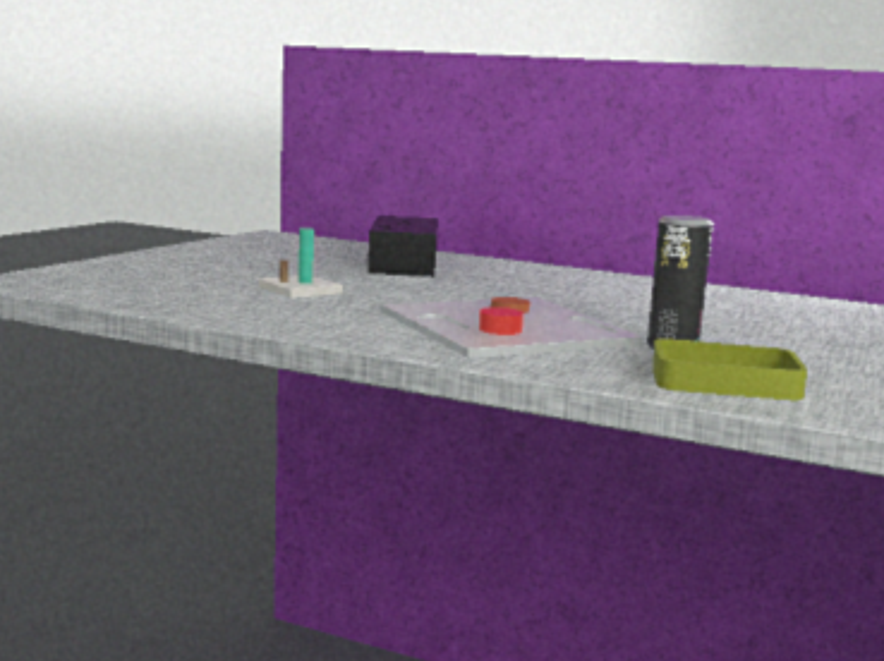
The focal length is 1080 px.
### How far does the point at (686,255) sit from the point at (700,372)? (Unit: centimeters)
16.0cm

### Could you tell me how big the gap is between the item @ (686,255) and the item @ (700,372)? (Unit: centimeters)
4.6cm

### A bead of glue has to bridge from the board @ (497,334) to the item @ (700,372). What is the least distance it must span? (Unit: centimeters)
7.4cm

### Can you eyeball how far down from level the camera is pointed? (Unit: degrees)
13 degrees

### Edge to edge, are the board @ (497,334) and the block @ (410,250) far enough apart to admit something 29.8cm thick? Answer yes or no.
no

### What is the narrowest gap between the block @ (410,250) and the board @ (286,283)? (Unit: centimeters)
10.8cm

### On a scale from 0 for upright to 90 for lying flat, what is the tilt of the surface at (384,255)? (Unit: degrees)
0 degrees

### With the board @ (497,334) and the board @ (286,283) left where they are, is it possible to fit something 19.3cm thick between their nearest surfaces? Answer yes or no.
no

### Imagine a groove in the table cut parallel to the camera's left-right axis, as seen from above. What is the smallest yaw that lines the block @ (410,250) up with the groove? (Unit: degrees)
90 degrees

